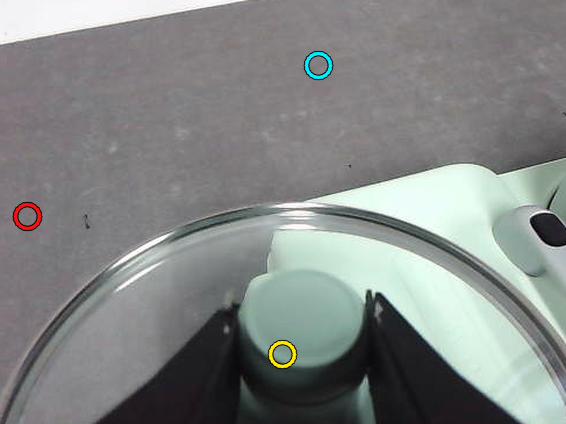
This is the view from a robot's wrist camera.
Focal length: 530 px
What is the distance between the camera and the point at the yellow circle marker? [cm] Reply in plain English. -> That's 10.5cm.
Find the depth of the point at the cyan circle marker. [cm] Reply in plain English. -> Approximately 56.4cm.
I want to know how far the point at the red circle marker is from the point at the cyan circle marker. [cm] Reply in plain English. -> Around 32.0cm.
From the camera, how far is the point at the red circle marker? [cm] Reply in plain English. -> 45.8cm or so.
